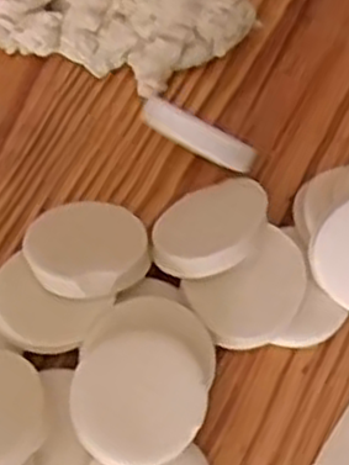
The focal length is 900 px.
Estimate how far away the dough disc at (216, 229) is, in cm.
56.1
